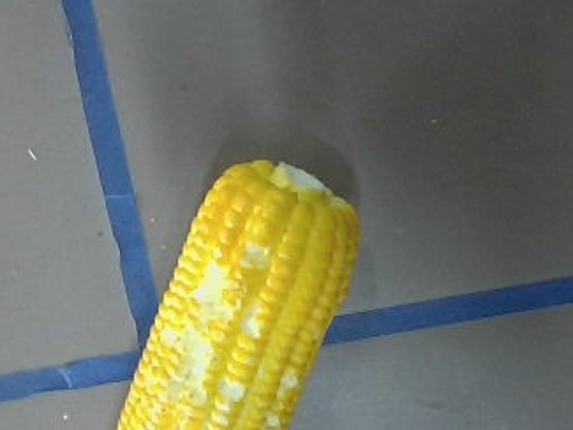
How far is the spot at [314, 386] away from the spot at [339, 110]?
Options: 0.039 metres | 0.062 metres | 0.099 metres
0.099 metres

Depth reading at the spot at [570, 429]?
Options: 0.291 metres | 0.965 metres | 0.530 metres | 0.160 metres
0.291 metres

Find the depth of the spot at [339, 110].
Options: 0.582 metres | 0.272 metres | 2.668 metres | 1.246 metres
0.272 metres

